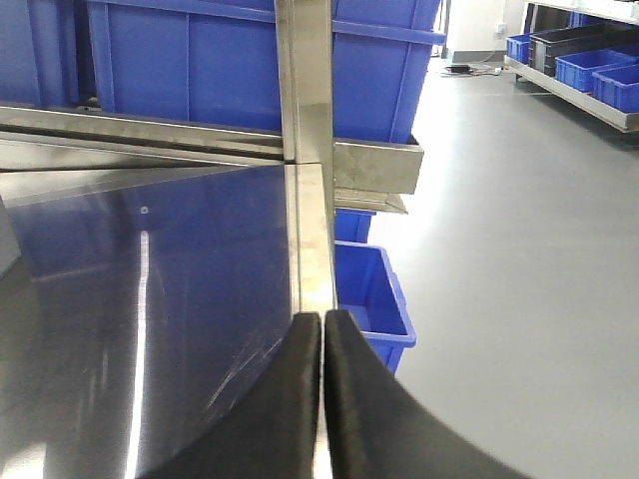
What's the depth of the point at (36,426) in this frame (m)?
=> 0.282 m.
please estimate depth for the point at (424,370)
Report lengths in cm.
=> 137.1 cm.
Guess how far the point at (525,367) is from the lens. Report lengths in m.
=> 1.384 m.
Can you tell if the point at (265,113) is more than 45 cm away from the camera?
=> Yes.
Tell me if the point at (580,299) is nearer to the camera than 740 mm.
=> No.
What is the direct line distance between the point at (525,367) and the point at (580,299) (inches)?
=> 16.5 in.
